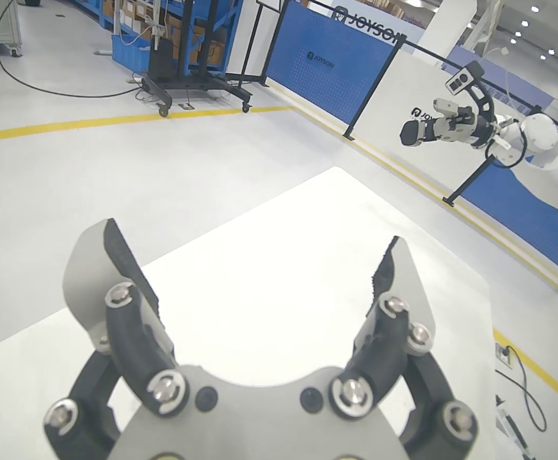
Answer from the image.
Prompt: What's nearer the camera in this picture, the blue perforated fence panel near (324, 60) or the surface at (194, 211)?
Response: The surface at (194, 211).

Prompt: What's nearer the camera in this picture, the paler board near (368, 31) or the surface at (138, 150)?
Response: The surface at (138, 150).

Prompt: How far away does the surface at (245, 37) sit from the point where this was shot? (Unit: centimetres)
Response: Approx. 282 centimetres.

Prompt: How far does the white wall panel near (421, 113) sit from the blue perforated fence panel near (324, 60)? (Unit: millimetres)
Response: Approx. 1332 millimetres.

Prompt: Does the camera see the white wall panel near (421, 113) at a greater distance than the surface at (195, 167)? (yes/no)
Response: Yes.

